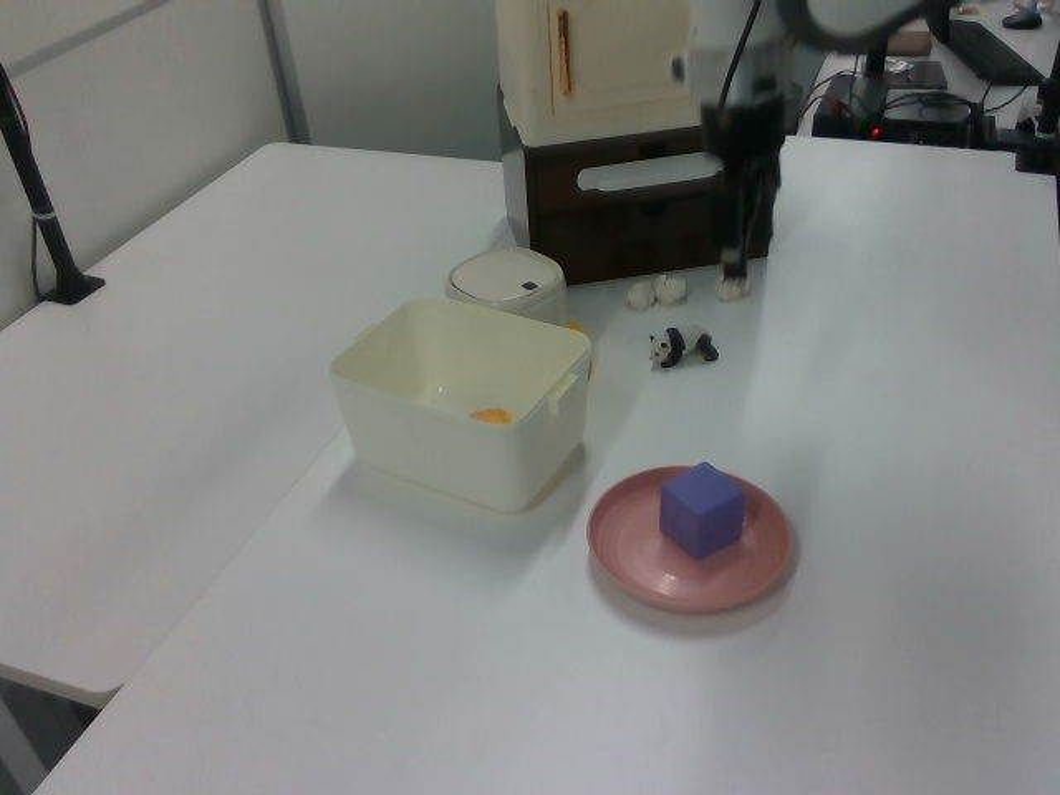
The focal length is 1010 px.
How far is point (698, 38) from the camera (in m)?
0.86
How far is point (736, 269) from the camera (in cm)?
94.0
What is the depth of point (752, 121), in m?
0.88
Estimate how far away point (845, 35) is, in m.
0.74
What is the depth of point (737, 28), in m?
0.83
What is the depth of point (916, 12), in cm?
73.4
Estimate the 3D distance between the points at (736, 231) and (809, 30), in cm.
19.7
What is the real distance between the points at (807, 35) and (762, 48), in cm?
8.7
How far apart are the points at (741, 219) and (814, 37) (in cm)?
20.1
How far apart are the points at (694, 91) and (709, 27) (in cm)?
6.2
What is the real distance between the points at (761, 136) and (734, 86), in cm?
5.4
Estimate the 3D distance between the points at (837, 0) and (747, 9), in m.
0.12
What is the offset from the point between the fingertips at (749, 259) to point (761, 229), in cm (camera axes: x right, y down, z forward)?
1.7, -3.3, 2.4
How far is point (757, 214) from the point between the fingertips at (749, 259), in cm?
5.2
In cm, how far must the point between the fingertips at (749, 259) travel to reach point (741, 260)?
5.6
